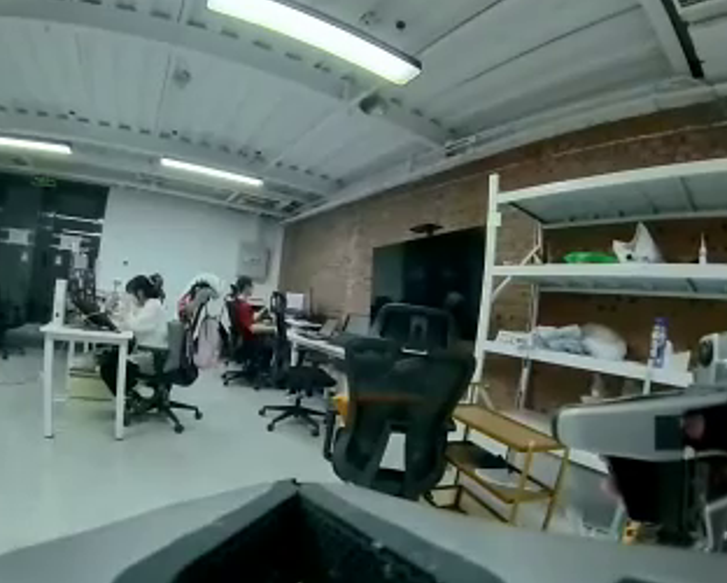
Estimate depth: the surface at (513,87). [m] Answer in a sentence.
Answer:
The surface at (513,87) sits about 2.45 m away.
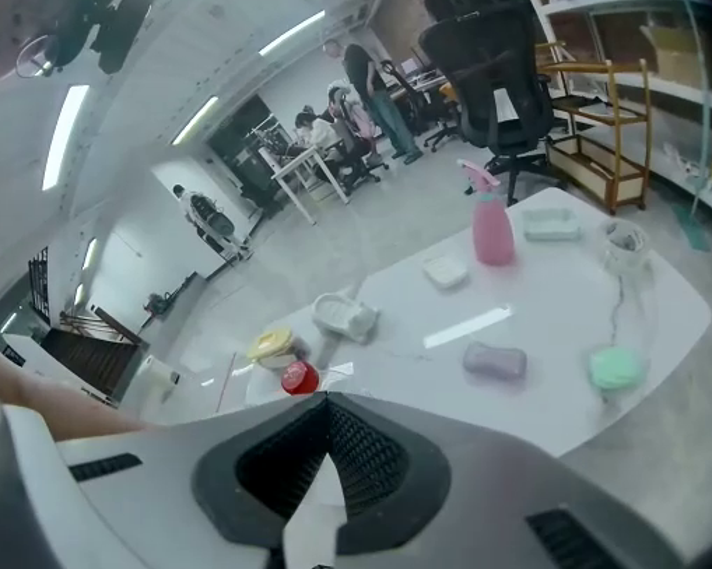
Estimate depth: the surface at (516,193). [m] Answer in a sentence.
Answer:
The surface at (516,193) sits about 1.12 m away.
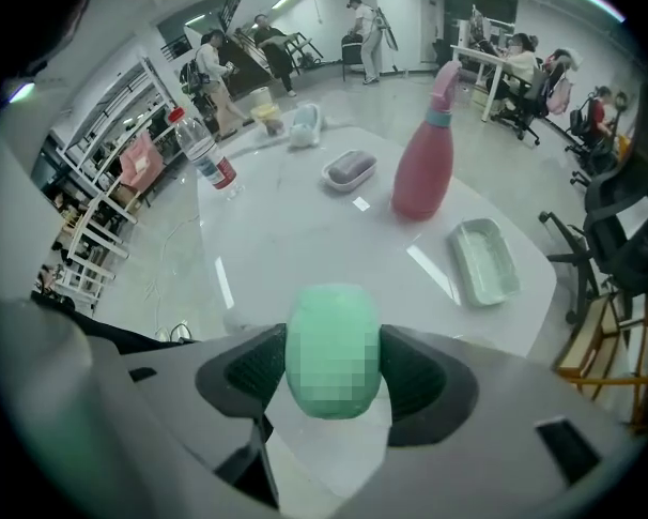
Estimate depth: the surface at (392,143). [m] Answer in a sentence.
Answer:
The surface at (392,143) sits about 0.31 m away.
